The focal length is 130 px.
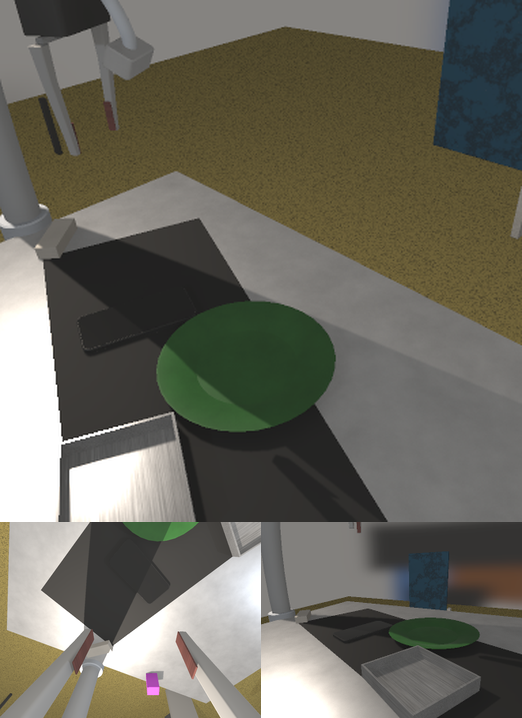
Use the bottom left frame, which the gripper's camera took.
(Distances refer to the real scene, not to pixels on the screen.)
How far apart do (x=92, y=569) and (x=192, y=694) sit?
65.0cm

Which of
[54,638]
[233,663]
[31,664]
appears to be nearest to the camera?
[54,638]

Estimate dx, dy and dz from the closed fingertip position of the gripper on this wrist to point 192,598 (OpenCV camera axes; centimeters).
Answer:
(17.2, -7.2, 25.1)

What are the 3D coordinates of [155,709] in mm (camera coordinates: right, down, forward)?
(471, 1701, 2410)

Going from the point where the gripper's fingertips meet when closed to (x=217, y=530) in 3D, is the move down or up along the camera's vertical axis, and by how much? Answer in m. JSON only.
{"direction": "up", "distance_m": 0.208}

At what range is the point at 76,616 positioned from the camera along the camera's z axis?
15.54 inches

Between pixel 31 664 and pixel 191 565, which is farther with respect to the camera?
pixel 31 664

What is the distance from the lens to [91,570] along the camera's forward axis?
32.5 centimetres

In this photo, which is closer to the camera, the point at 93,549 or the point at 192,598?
the point at 93,549

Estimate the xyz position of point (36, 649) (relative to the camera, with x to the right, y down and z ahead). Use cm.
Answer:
(-130.7, 41.7, 175.5)

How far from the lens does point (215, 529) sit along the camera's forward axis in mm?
275

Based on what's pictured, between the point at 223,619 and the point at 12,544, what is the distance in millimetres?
597

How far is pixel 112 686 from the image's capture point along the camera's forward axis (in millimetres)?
2104

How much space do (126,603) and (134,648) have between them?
176 millimetres

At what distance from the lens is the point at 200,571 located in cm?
31.8

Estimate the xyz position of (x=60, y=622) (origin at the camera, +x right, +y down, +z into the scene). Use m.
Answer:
(-0.224, 0.009, 0.407)

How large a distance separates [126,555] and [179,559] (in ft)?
0.42

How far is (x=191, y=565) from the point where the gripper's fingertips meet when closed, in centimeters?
29.6

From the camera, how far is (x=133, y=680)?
2017mm

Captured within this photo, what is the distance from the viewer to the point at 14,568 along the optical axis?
0.33 meters

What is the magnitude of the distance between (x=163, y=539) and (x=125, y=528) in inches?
3.51

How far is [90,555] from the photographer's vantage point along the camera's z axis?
1.012 feet

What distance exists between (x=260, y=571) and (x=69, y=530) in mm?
470

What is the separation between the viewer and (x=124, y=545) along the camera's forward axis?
0.29 m

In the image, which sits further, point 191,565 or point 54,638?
point 54,638

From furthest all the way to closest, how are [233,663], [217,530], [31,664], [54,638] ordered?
[31,664] > [233,663] > [54,638] > [217,530]

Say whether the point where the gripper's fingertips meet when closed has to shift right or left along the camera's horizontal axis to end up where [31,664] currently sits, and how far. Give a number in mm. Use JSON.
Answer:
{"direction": "left", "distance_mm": 1504}
